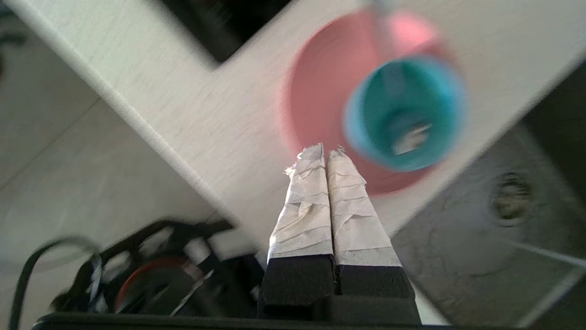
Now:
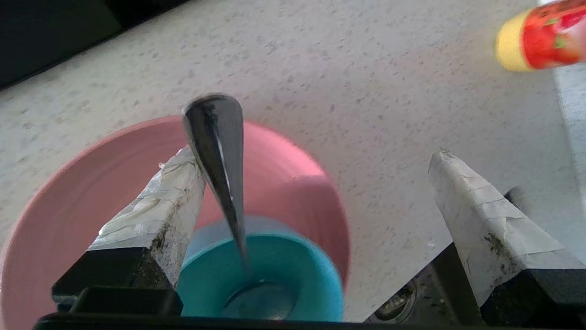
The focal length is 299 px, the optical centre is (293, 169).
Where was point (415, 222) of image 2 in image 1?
[502, 72]
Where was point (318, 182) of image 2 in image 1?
[421, 42]
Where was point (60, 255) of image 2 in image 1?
[290, 100]
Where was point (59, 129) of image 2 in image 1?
[277, 38]
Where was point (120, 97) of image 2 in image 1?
[302, 16]
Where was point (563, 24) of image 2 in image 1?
out of view
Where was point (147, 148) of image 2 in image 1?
[320, 39]
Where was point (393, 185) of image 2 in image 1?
[477, 46]
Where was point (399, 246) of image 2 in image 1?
[491, 93]
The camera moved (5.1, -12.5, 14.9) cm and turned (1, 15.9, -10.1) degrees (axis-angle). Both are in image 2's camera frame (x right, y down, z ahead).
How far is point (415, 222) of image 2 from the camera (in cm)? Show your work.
In image 1: (502, 72)
Lens distortion: small
Corrected for the turn = (502, 72) rotated by (-1, -15.9, 10.1) degrees = (407, 117)
Parallax in y = 117 − 222 = -105 px
Pixels from centre = 117 − 169 = -52 px
Depth = (focal length × move down − pixels from centre × move ahead) / parallax = (299 × (-12.5) − (-52) × 14.9) / (-105) = (-3737.5 − (-774.8)) / (-105) = -2962.7 / (-105) = 28.2 cm
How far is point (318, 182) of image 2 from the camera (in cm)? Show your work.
In image 1: (421, 42)
Lens distortion: small
Corrected for the turn = (421, 42) rotated by (-1, -15.9, 10.1) degrees = (349, 73)
Parallax in y = 73 − 182 = -109 px
Pixels from centre = 73 − 169 = -96 px
Depth = (focal length × move down − pixels from centre × move ahead) / parallax = (299 × (-12.5) − (-96) × 14.9) / (-109) = (-3737.5 − (-1430.4)) / (-109) = -2307.1 / (-109) = 21.2 cm
